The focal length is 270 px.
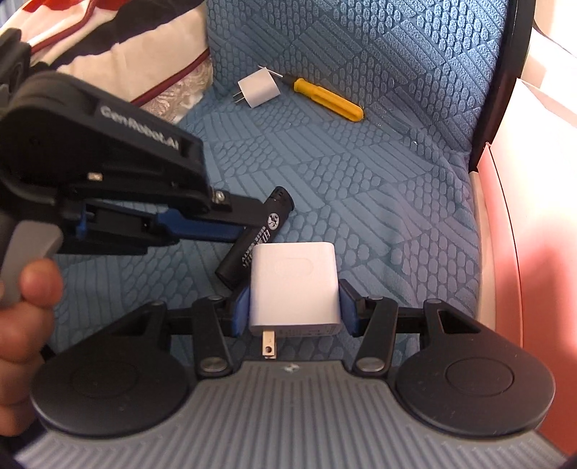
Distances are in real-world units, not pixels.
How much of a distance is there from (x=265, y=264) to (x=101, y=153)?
3.46 inches

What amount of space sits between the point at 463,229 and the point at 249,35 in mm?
324

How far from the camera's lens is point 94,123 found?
6.0 cm

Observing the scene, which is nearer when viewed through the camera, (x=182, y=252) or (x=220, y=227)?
(x=220, y=227)

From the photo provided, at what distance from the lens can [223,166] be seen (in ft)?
0.95

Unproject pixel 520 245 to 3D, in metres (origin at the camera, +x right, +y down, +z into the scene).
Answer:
(0.170, 0.016, 0.147)

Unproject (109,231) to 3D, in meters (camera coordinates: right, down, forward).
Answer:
(-0.086, 0.004, 0.105)

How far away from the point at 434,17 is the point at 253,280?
0.28 m

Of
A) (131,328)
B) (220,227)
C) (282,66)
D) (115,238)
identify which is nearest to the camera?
(131,328)

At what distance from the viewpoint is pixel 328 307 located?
11.6 centimetres

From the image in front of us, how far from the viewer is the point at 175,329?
0.08 m

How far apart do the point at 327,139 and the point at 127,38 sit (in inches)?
10.56

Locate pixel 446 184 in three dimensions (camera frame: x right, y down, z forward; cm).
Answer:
(16.2, -4.1, 24.7)

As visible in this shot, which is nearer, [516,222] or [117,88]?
[516,222]

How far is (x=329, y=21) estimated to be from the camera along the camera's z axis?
0.22m

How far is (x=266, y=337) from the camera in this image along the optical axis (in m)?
0.12

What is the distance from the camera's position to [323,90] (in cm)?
28.8

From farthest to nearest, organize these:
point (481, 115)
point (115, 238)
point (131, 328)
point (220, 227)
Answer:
point (481, 115) > point (220, 227) > point (115, 238) > point (131, 328)

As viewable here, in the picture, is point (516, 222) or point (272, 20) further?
point (272, 20)

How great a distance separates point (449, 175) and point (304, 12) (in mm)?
238

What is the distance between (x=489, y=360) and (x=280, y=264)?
99 millimetres

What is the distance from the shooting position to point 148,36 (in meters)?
0.22

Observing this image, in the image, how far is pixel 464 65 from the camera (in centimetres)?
19.0
